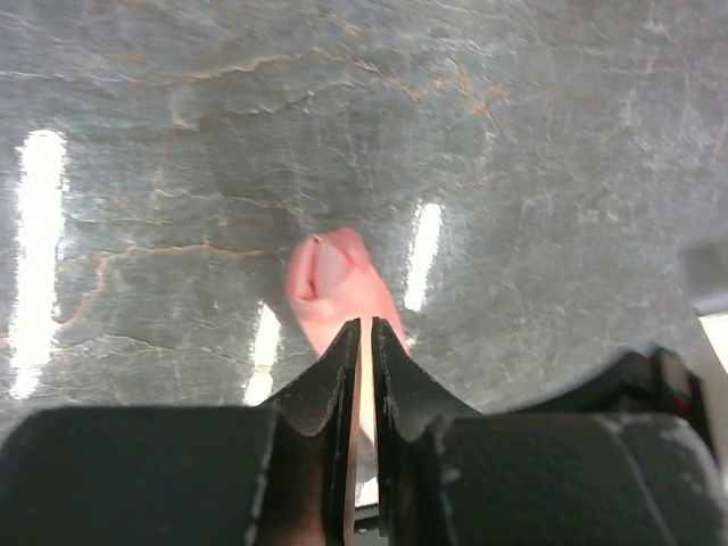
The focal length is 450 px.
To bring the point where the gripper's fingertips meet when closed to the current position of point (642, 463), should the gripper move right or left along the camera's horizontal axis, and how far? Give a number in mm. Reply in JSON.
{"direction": "right", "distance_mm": 22}

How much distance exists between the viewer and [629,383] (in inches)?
6.44

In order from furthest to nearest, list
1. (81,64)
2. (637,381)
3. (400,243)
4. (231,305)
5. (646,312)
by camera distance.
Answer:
1. (646,312)
2. (400,243)
3. (231,305)
4. (81,64)
5. (637,381)

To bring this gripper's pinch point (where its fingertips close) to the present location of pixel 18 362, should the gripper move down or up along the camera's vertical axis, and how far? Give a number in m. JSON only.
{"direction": "down", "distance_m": 0.023}

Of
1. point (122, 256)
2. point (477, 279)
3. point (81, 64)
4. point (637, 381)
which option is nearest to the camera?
point (637, 381)

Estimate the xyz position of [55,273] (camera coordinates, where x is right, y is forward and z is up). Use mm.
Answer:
(-149, 209, 1)

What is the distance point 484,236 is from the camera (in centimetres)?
32.1

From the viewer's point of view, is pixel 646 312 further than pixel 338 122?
Yes

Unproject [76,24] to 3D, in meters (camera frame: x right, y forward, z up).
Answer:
(-0.126, 0.190, 0.108)

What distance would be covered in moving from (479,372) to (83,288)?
0.276m

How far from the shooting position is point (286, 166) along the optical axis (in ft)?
0.805

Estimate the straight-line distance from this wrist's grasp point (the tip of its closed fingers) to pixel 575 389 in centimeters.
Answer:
10.3

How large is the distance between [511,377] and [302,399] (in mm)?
324

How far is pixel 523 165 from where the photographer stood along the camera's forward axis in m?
0.322

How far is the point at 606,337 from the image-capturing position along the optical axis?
422 millimetres

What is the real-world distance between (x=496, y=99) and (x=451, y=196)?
7.1cm

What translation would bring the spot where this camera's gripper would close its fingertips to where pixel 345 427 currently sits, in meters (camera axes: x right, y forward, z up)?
(-0.005, -0.040, -0.019)

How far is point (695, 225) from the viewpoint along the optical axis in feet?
1.453

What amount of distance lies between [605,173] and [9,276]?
1.319ft

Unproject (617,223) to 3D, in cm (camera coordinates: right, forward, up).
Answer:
(21.5, 38.6, 4.5)

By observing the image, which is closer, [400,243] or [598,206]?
[400,243]

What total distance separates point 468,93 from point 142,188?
0.662 ft

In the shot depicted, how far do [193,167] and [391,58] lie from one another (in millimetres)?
128

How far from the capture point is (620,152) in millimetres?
366

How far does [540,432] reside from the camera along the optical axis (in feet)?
0.111

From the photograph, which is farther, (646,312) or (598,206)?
(646,312)

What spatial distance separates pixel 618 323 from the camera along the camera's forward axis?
42.4 cm
